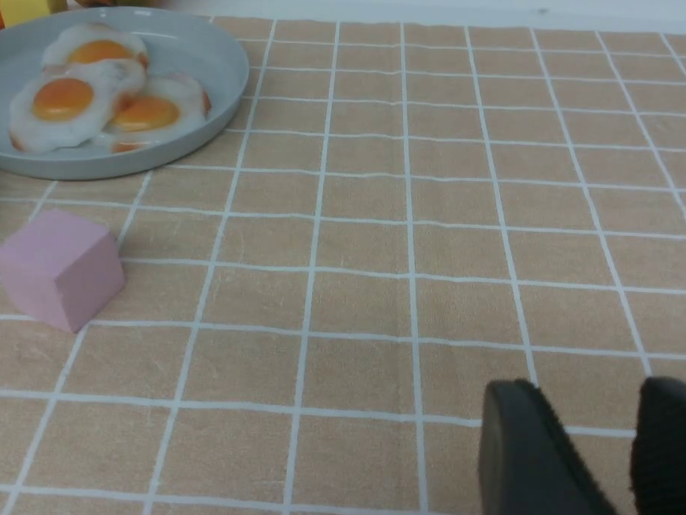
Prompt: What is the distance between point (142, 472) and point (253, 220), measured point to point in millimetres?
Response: around 149 mm

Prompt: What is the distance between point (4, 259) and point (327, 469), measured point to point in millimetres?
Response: around 157 mm

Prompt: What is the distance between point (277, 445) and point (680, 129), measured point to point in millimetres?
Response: around 331 mm

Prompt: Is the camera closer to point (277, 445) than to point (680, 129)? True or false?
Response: true

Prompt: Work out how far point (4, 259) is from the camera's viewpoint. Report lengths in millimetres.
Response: around 278 mm

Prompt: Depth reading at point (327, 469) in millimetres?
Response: around 253 mm

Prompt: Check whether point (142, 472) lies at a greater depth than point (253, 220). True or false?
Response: false

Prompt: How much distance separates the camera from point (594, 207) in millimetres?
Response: around 376 mm

